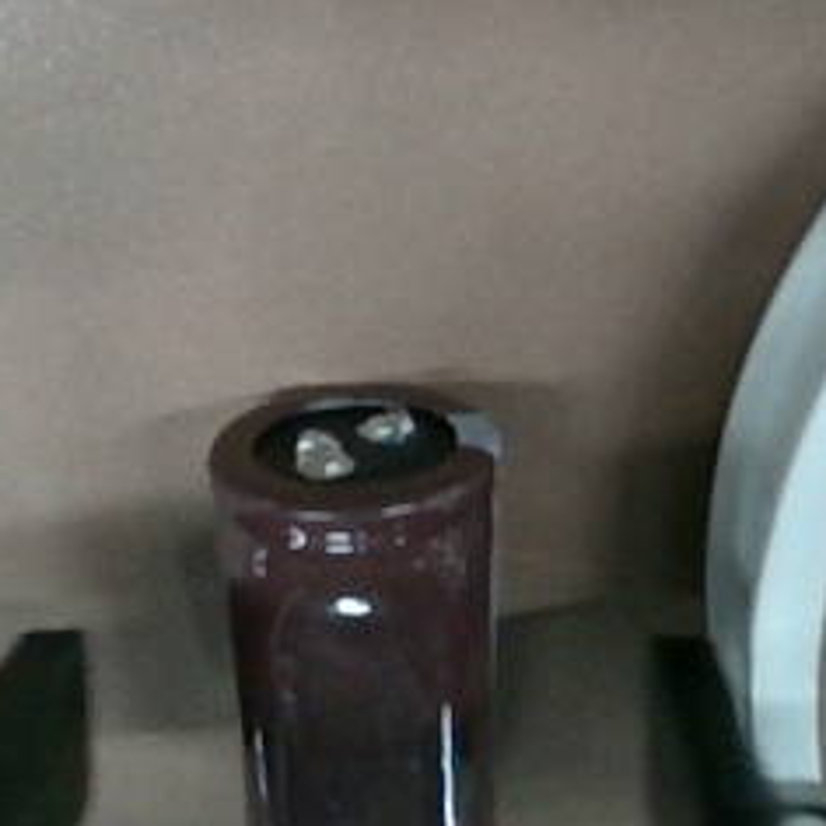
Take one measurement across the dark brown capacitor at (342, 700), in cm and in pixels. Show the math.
Physical size ≈ 2.6 cm
Edge pixels: (239, 700), (491, 700)
Size in pixels = 491 - 239 = 252 px
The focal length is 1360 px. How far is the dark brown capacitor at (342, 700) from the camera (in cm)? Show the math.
Depth = focal length · physical size / size in pixels = 1360 · 2.6 / 252 = 14.0 cm
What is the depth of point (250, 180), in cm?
14.7
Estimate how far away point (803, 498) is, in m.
0.14
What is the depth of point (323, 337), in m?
0.15
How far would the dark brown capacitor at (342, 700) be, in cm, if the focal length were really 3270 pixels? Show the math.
Depth = focal length · physical size / size in pixels = 3270 · 2.6 / 252 = 33.7 cm
